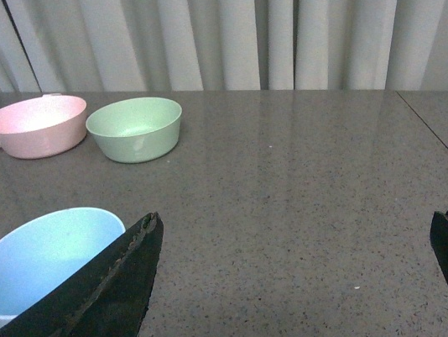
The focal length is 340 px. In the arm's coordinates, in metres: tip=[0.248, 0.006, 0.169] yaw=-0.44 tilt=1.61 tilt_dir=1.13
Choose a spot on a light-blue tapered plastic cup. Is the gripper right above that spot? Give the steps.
Light-blue tapered plastic cup: pixel (46, 250)
Spot straight below the gripper: below the image
Gap right in the image ≈ -0.152 m
Gap up in the image ≈ 0.082 m
Image right, in the arm's axes = (cos(yaw), sin(yaw)) = (cos(-0.44), sin(-0.44)) = (0.905, -0.426)
Image up, in the arm's axes = (-sin(yaw), cos(yaw)) = (0.426, 0.905)
Move = gap right * image right + gap up * image up = -0.152 * (0.905, -0.426) + 0.082 * (0.426, 0.905) = (-0.103, 0.139) m
Target = tip + move = (0.248, 0.006) + (-0.103, 0.139) = (0.145, 0.145) m
Distance to move = sqrt((-0.103)^2 + 0.139^2) = 0.173 m
Lined up (within 0.02 m)? 0.173 >= 0.02, so no
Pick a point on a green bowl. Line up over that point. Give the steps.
Green bowl: pixel (122, 129)
Spot straight below the gripper: below the image
Gap right in the image ≈ -0.206 m
Gap up in the image ≈ 0.345 m
Image right, in the arm's axes = (cos(yaw), sin(yaw)) = (cos(-0.44), sin(-0.44)) = (0.905, -0.426)
Image up, in the arm's axes = (-sin(yaw), cos(yaw)) = (0.426, 0.905)
Move = gap right * image right + gap up * image up = -0.206 * (0.905, -0.426) + 0.345 * (0.426, 0.905) = (-0.039, 0.400) m
Target = tip + move = (0.248, 0.006) + (-0.039, 0.400) = (0.209, 0.406) m
Distance to move = sqrt((-0.039)^2 + 0.400^2) = 0.402 m
Lined up already (within 0.02 m)? 0.402 >= 0.02, so no
